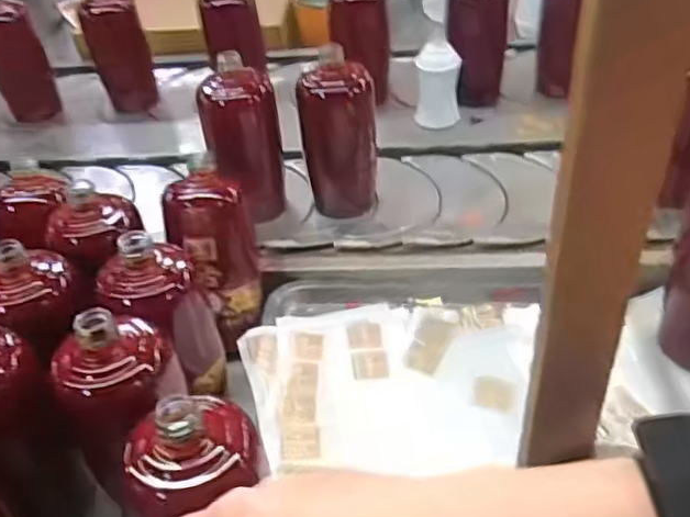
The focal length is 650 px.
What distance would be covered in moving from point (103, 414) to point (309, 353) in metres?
0.233

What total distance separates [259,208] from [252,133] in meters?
0.086

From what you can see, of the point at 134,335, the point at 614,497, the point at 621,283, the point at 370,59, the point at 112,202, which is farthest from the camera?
the point at 370,59

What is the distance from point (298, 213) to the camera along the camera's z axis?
76.9 cm

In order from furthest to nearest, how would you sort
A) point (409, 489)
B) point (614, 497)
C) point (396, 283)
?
point (396, 283)
point (409, 489)
point (614, 497)

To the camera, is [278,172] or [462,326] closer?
[462,326]

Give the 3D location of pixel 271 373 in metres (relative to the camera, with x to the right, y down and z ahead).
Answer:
(-0.067, 0.106, 0.599)

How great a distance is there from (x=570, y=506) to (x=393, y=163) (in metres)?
0.672

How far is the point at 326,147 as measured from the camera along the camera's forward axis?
71.5cm

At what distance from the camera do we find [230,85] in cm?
68.0

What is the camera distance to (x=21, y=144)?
93.0cm

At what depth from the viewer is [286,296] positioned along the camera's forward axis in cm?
67.2

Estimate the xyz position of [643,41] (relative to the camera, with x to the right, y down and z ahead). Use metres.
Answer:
(0.114, -0.083, 0.249)

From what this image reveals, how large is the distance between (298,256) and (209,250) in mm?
136

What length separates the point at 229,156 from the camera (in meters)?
0.717

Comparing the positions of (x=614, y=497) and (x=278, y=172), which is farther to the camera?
(x=278, y=172)

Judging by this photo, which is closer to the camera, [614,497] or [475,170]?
[614,497]

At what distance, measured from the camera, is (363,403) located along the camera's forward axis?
58.6 cm

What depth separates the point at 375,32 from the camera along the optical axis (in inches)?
35.99

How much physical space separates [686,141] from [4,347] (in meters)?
0.673

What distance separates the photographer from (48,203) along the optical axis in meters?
0.628

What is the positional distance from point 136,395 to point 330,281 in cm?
29.4

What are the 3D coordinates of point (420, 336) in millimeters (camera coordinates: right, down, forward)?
(74, 76, 637)
